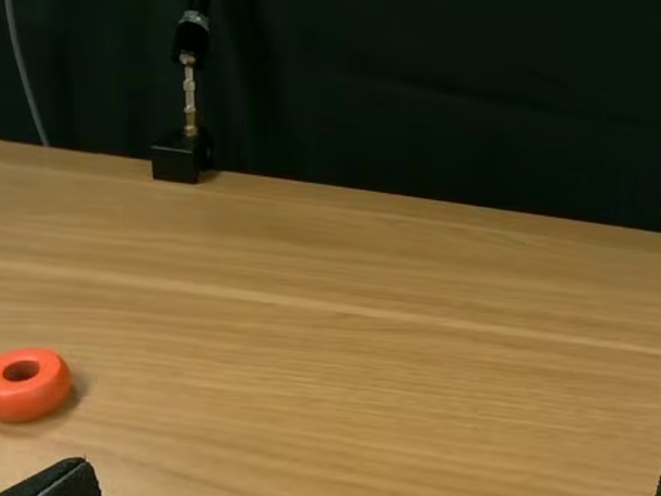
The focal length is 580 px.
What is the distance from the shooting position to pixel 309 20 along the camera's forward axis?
660 mm

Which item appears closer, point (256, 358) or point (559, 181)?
point (256, 358)

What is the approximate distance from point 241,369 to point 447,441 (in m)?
0.13

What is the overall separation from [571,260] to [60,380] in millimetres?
426

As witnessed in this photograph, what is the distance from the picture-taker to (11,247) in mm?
462

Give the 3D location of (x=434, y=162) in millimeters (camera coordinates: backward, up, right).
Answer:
(-699, 103, 127)

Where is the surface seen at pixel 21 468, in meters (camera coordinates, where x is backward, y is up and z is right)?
(-0.279, -0.106, -0.147)

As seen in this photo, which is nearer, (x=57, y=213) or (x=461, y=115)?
(x=57, y=213)

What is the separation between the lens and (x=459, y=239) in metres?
0.54

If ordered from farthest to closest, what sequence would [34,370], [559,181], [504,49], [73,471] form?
[559,181] → [504,49] → [34,370] → [73,471]

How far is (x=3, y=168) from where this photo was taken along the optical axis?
0.59 m

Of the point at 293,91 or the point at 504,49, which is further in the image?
the point at 293,91

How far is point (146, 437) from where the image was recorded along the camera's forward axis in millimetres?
300

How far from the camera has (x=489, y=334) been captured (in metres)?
0.40

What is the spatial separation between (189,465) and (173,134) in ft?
1.36

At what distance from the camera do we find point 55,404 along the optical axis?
0.31m

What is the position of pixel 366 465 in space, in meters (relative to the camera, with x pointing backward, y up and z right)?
(-0.292, -0.113, 0.019)

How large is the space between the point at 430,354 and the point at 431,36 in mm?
403

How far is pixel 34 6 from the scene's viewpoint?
687 millimetres

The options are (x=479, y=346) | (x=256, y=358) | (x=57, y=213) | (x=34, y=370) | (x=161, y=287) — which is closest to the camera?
(x=34, y=370)

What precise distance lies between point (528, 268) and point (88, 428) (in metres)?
0.37

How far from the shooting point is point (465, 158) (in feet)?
2.26

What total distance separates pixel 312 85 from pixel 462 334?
400mm
